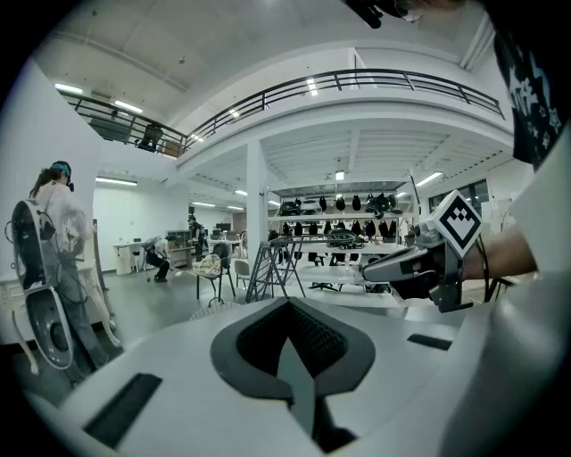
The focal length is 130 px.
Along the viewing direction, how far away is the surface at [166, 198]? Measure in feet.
11.4 feet
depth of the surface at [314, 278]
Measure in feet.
5.7 feet
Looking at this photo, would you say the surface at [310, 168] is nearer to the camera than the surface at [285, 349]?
No
